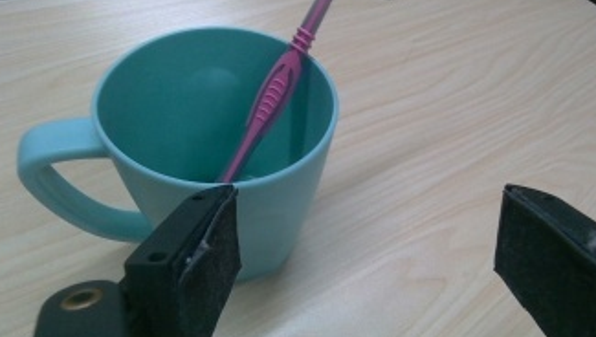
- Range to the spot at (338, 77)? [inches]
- About 12.7 inches.
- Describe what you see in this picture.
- A teal mug holding a pink toothbrush-like stick stands on a light wood-grain surface, with my dark gripper fingers in the foreground.
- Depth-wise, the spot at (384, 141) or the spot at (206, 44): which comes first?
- The spot at (206, 44).
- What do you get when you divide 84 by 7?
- 84 divided by 7 is 12.
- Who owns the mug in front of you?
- I can't tell from the photo.
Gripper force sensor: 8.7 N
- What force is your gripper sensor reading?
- It reads 8.7 N.
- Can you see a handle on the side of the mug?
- Yes, it has a handle.
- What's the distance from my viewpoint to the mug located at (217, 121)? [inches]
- About 8.3 inches.
